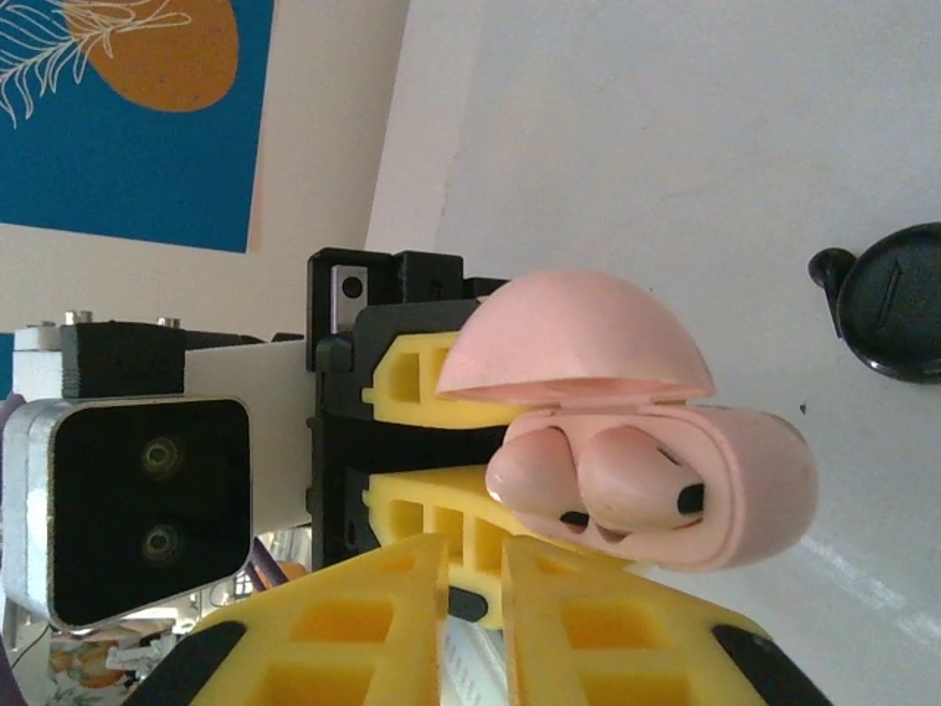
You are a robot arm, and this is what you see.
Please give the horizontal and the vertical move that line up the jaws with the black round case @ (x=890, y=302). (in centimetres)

12.9 right / 0.7 up

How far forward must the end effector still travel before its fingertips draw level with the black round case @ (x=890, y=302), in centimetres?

9.8

